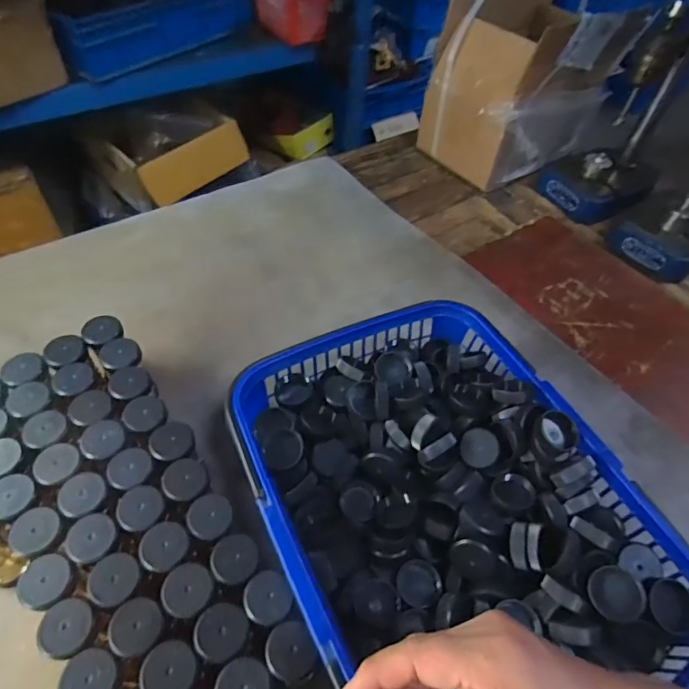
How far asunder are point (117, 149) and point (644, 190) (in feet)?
3.654

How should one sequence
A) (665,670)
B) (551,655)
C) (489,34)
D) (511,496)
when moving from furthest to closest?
1. (489,34)
2. (511,496)
3. (665,670)
4. (551,655)

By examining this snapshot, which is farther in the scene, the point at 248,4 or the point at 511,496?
the point at 248,4

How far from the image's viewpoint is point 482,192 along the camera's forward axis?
2.567 ft

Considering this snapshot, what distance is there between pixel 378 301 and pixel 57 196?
97.4 centimetres

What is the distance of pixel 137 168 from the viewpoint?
1.164m

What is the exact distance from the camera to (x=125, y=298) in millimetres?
563

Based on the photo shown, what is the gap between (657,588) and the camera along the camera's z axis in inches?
13.32

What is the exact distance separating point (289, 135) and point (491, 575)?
1.527 meters

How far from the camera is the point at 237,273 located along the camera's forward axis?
1.984ft

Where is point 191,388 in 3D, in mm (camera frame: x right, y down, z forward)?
(-161, 47, 507)

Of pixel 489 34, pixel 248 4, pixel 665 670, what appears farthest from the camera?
pixel 248 4

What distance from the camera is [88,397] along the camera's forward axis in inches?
16.17

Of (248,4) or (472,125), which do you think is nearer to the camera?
(472,125)

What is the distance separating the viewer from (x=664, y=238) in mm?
695

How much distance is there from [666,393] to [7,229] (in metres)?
1.320

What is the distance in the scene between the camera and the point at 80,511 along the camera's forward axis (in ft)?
1.151

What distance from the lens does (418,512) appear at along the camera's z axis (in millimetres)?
387

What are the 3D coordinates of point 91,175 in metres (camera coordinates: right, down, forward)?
(-0.652, -0.433, 1.248)

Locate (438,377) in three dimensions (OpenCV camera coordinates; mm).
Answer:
(88, 31, 442)

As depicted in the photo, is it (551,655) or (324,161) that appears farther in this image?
(324,161)

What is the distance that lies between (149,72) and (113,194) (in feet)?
1.161

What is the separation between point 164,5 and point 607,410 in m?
1.145
